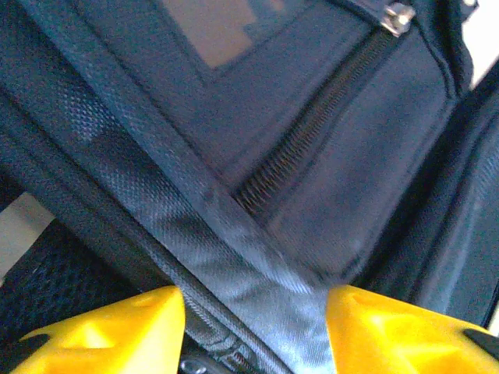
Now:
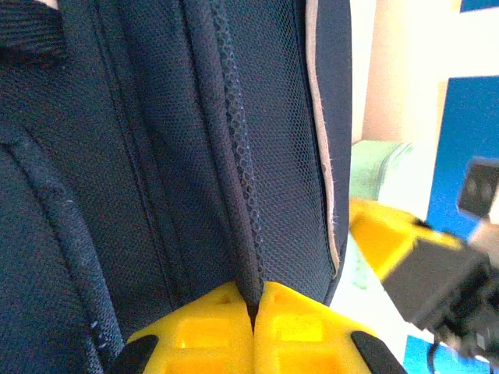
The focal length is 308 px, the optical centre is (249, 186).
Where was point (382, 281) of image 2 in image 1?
out of view
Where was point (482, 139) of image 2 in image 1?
out of view
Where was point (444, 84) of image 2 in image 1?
out of view
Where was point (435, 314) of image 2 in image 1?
out of view
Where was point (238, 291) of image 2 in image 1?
on the gripper
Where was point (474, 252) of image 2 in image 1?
out of view
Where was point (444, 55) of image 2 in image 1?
out of view
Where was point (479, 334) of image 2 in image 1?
out of view
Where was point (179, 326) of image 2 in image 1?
on the gripper
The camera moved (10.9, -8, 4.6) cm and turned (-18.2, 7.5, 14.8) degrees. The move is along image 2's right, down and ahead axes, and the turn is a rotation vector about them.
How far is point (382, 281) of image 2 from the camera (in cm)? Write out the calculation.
Same point in image 1: out of view, so can't triangulate
Depth ≈ 18.3 cm
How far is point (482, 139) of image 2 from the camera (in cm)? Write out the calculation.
Same point in image 1: out of view, so can't triangulate
Depth ≈ 54.9 cm
